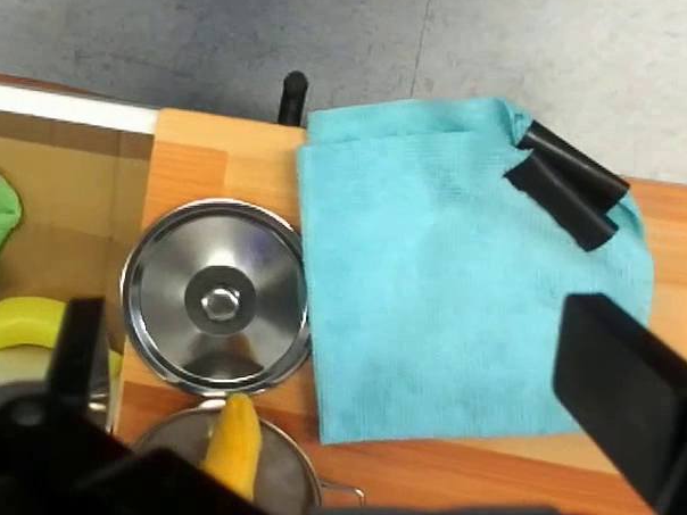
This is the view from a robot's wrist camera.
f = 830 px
Input: Is the spot at pixel (174, 59) more remote from the camera than the spot at pixel (373, 401)? (yes/no)
Output: Yes
Input: i need the depth for the spot at pixel (55, 148)
Tell me briefly.
Output: Around 19.2 inches.
Input: How far does the camera sit from the spot at pixel (332, 282)? Tell me briefly.
Output: Looks like 16.1 inches.
Input: Can you tell how far the spot at pixel (562, 453) is from the camera? Tell me briefly.
Output: Depth: 17.0 inches.
Input: What depth would a depth sensor at the camera report for the spot at pixel (491, 266)? Tell me briefly.
Output: Around 16.1 inches.
